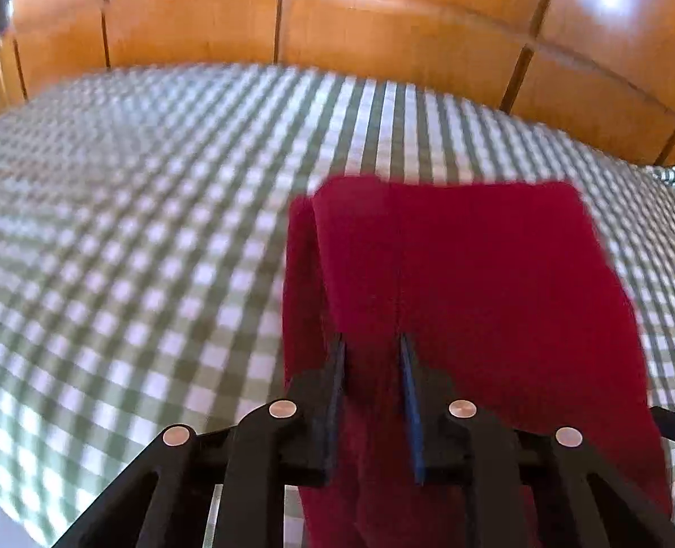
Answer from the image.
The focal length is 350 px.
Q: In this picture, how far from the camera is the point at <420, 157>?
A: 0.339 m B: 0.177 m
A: A: 0.339 m
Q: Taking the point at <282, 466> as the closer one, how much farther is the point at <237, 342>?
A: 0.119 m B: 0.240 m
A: A: 0.119 m
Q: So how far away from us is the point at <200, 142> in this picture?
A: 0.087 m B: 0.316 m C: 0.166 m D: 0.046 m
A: B: 0.316 m
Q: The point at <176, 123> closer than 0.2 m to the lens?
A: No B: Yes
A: A: No
